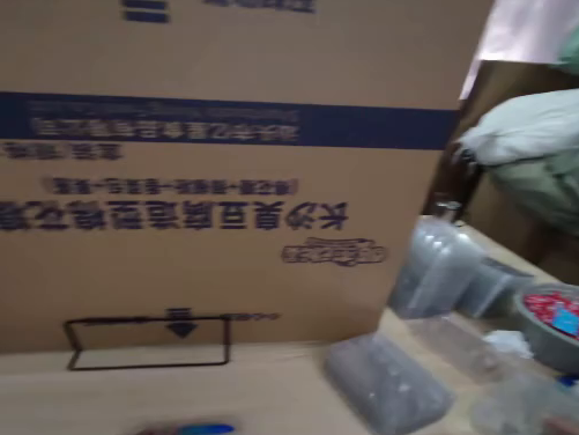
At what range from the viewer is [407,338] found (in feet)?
2.205

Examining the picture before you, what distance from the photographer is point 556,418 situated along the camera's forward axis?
0.488m

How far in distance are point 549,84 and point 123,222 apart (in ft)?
4.926

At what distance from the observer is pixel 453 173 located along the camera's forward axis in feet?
4.927

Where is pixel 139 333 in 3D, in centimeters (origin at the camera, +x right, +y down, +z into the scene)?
(-23.5, 24.0, 54.0)

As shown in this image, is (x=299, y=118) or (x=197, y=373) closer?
(x=299, y=118)

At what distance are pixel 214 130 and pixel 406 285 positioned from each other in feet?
1.683

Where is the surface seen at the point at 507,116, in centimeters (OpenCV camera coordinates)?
(71.3, -43.6, 128.8)

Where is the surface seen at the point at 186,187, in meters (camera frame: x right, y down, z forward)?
(-0.119, -0.044, 0.415)

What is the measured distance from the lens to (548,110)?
1171mm

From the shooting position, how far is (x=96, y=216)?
16.70 inches

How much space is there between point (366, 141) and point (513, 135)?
1.037 m

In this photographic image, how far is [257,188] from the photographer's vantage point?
0.426 m

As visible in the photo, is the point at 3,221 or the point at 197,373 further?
the point at 197,373

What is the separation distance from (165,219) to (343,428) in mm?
425

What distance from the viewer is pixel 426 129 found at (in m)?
0.416

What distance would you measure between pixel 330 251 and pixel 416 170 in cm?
17.1

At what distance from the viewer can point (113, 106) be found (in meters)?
0.353

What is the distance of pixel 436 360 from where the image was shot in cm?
61.7

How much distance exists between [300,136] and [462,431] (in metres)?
0.538
